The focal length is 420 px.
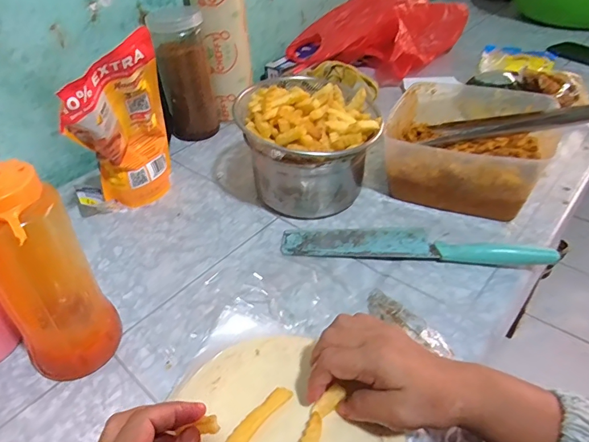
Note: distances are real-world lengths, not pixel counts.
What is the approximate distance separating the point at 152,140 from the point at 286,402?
1.374 ft

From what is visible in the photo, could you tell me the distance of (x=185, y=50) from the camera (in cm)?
66.9

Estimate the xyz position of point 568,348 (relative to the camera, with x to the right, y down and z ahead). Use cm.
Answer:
(80.0, 37.3, 129.6)

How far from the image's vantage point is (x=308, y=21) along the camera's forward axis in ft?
3.25

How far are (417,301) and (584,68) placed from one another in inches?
30.88

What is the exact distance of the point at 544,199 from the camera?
610 mm

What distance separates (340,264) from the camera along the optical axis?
51.2 cm

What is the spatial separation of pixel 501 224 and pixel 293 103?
31.5cm

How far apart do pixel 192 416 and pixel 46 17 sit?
56.9cm

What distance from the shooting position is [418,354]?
332mm

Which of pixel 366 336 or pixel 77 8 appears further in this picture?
pixel 77 8

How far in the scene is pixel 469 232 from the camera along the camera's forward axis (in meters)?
0.55

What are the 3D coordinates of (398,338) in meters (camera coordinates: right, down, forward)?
(0.081, 0.092, 0.337)

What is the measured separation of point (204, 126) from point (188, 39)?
0.15 meters

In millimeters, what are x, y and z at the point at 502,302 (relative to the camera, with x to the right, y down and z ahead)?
(221, 87, 467)

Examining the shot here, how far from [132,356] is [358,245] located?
291 millimetres

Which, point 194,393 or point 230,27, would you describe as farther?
point 230,27

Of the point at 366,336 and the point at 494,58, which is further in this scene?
the point at 494,58

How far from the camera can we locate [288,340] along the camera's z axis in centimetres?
40.6

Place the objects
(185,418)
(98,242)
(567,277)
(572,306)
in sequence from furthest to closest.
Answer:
1. (567,277)
2. (572,306)
3. (98,242)
4. (185,418)

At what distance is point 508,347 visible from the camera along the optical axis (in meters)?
1.31

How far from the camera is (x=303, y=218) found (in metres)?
0.58

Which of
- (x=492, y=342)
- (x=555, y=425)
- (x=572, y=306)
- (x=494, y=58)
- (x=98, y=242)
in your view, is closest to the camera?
(x=555, y=425)
